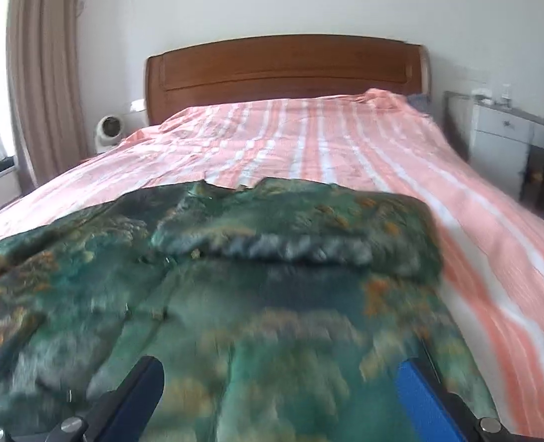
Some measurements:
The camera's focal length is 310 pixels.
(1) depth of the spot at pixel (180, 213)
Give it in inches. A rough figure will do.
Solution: Around 17 inches.
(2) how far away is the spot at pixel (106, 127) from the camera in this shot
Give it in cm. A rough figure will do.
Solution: Its depth is about 227 centimeters.
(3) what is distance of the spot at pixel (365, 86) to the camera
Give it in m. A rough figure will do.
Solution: It's 1.73 meters away.
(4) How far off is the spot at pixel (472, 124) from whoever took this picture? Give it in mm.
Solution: Roughly 1434 millimeters.
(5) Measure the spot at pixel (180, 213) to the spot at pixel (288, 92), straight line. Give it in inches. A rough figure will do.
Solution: I'd say 64 inches.
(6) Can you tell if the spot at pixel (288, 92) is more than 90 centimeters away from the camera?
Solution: yes
